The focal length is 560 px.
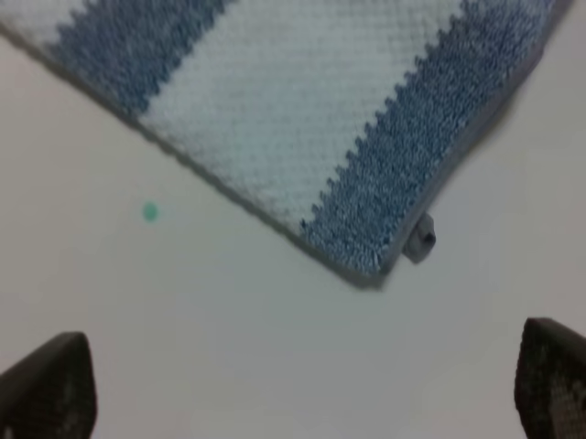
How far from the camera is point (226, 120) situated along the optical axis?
261 millimetres

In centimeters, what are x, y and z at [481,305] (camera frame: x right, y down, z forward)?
(10.4, 4.8, 31.4)

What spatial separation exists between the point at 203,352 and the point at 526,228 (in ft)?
0.63

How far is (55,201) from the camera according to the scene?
257 millimetres

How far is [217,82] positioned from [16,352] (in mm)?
153

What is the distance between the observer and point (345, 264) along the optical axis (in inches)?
10.90

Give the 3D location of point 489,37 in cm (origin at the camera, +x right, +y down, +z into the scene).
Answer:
(9.3, -8.8, 27.1)

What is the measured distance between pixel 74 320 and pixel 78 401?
15.8cm

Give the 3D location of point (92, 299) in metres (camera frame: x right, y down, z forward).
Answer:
(-0.095, 0.037, 0.261)

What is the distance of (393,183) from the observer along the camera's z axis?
28.2cm

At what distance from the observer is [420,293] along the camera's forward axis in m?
0.30

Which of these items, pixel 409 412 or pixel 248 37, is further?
pixel 409 412

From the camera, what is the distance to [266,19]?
0.27 m

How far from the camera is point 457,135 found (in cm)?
28.1

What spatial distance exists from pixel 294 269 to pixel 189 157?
7.7 centimetres

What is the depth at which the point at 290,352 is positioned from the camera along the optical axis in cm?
28.6

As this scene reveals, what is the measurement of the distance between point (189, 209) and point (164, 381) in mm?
84

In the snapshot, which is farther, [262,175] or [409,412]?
[409,412]

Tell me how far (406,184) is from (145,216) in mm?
130

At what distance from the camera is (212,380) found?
0.905 feet

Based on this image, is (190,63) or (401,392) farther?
(401,392)
